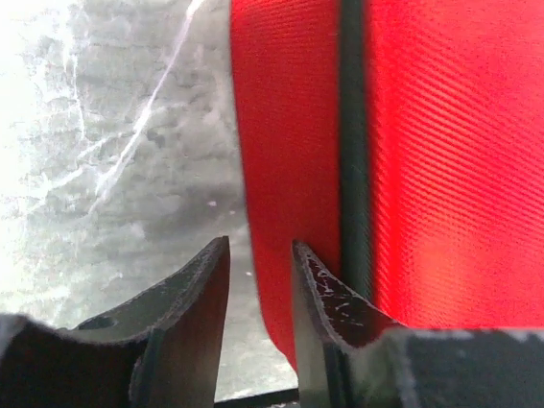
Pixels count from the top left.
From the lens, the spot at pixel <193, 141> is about 175 mm away.
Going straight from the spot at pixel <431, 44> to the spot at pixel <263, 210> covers 98 mm.
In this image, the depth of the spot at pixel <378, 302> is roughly 118 mm.
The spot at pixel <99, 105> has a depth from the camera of 155 mm.
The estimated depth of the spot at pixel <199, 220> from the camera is 189 mm.
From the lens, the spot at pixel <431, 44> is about 98 mm away.
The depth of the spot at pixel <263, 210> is 177 mm.
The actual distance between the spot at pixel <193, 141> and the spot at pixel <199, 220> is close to 36 mm.
